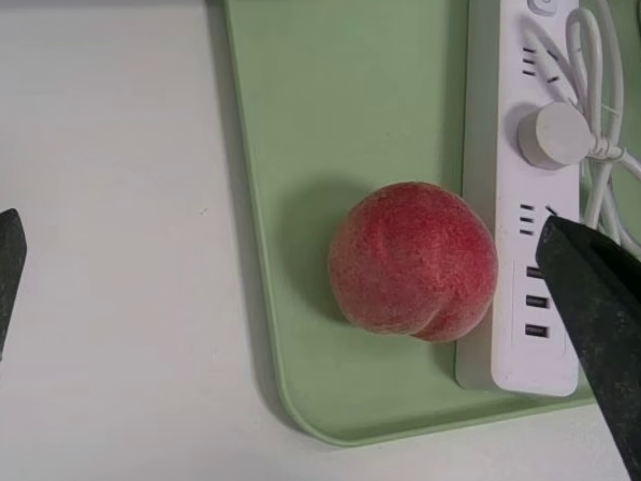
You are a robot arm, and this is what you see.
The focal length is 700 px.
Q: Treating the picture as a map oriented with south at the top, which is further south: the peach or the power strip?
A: The peach
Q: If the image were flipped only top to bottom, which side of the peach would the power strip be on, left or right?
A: Right
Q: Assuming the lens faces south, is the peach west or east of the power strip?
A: East
